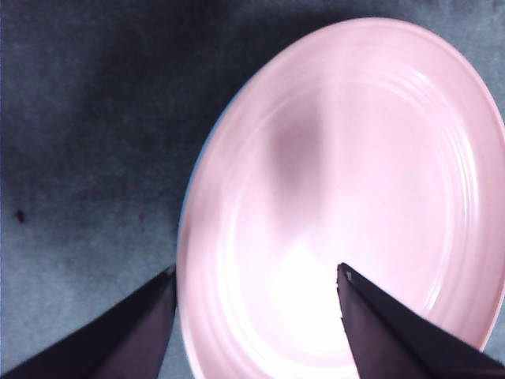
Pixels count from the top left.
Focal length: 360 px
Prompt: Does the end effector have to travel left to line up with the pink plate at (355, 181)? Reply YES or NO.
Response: NO

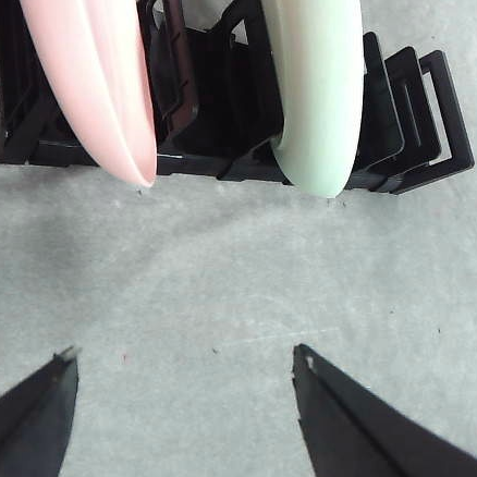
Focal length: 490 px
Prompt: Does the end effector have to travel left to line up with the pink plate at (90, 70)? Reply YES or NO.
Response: YES

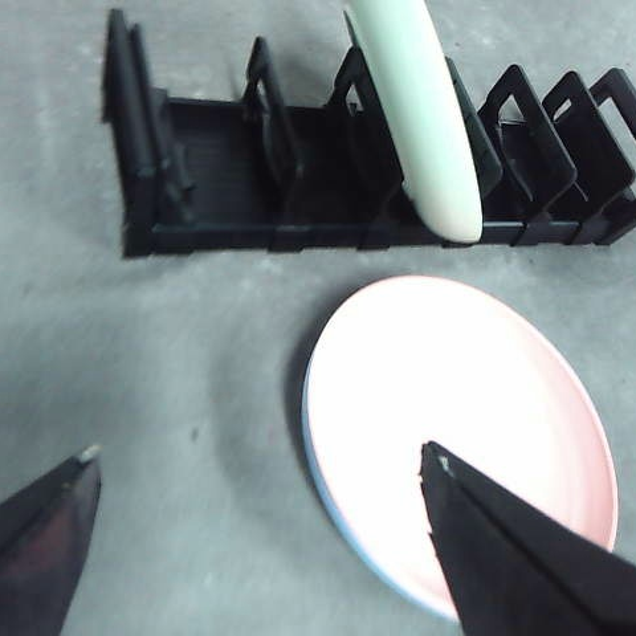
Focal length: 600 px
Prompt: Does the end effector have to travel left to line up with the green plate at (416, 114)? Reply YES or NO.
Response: NO

